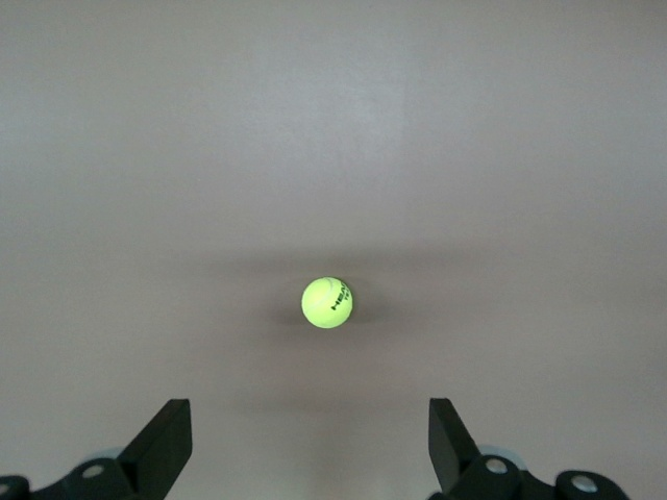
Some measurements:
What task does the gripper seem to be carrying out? It seems to be approaching the ball to pick it up.
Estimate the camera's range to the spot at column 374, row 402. Estimated at 0.595 m.
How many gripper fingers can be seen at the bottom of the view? Two gripper fingers can be seen.
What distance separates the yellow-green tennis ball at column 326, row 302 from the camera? Around 0.479 m.
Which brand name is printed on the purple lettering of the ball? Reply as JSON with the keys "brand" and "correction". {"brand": "HEAD", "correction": "The lettering is black, not purple."}
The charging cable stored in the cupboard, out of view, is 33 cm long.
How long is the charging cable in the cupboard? 33 cm
